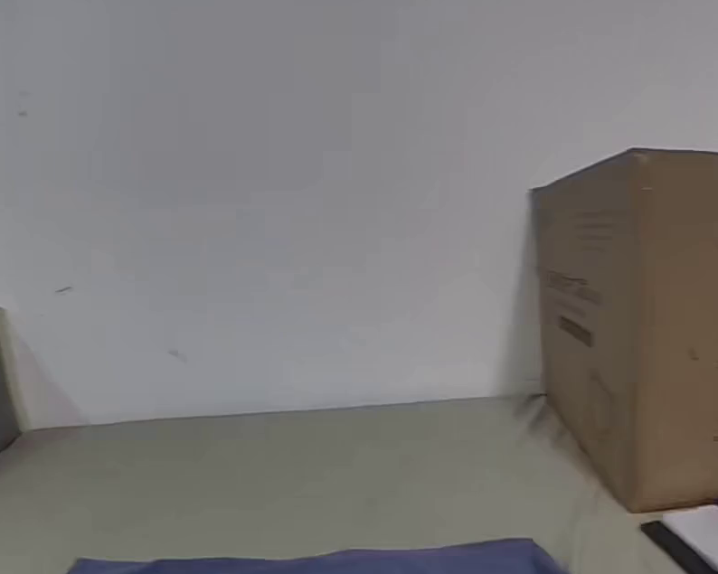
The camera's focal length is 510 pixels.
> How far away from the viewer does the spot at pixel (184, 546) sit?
The depth is 636 mm.
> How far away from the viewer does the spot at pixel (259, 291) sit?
The depth is 1264 mm.
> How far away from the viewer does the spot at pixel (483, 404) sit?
The depth is 1156 mm.
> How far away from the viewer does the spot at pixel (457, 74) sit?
The depth is 1176 mm.
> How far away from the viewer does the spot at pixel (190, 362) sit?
The depth is 1297 mm.
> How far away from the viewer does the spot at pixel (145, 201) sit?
The depth is 1272 mm.
